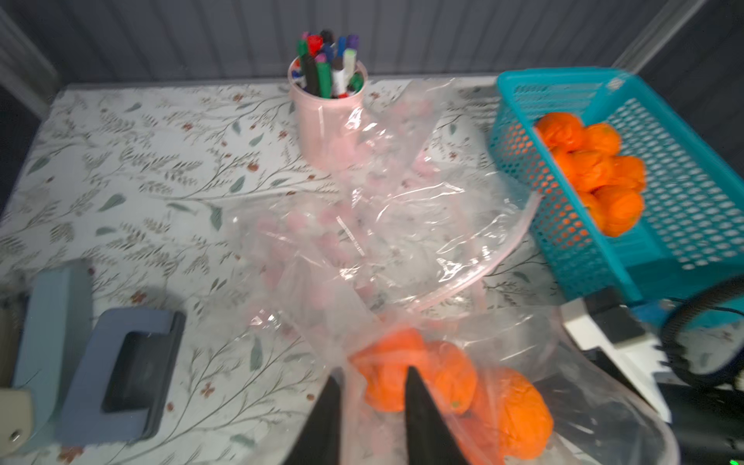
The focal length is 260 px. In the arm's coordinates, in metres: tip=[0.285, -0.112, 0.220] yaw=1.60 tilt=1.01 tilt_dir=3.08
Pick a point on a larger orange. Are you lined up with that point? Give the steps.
Larger orange: at (510, 409)
Going straight down, the gripper lands at: (346, 390)
Gap right in the image ≈ 0.125 m
Gap up in the image ≈ -0.014 m
Image right, in the arm's axes = (cos(yaw), sin(yaw)) = (cos(1.60), sin(1.60)) = (-0.029, 1.000)
Image up, in the arm's axes = (-sin(yaw), cos(yaw)) = (-1.000, -0.029)
Move = gap right * image right + gap up * image up = 0.125 * (-0.029, 1.000) + (-0.014) * (-1.000, -0.029) = (0.010, 0.125) m
Target = tip + move = (0.285, -0.112) + (0.010, 0.125) = (0.295, 0.013) m
Length of the move = sqrt(0.010^2 + 0.125^2) = 0.125 m
Lined up (within 0.02 m)? 0.125 >= 0.02, so no
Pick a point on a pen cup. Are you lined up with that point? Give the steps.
Pen cup: at (329, 136)
Going straight down, the gripper lands at: (346, 390)
Gap right in the image ≈ -0.037 m
Gap up in the image ≈ 0.266 m
Image right, in the arm's axes = (cos(yaw), sin(yaw)) = (cos(1.60), sin(1.60)) = (-0.029, 1.000)
Image up, in the arm's axes = (-sin(yaw), cos(yaw)) = (-1.000, -0.029)
Move = gap right * image right + gap up * image up = -0.037 * (-0.029, 1.000) + 0.266 * (-1.000, -0.029) = (-0.265, -0.045) m
Target = tip + move = (0.285, -0.112) + (-0.265, -0.045) = (0.020, -0.157) m
Length of the move = sqrt((-0.265)^2 + (-0.045)^2) = 0.269 m
Lined up (within 0.02 m)? 0.269 >= 0.02, so no
